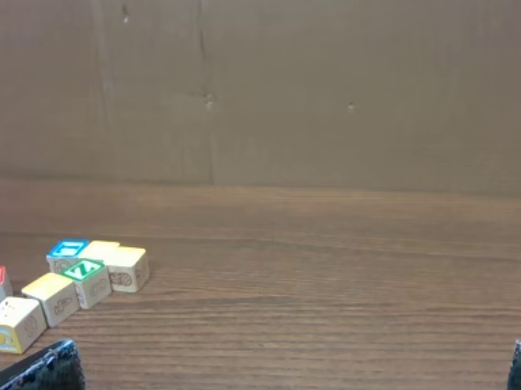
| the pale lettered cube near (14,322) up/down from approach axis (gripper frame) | Down: 15.0 centimetres |
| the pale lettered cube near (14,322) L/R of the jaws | Left |
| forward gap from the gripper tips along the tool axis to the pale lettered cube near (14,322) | 19.2 centimetres |
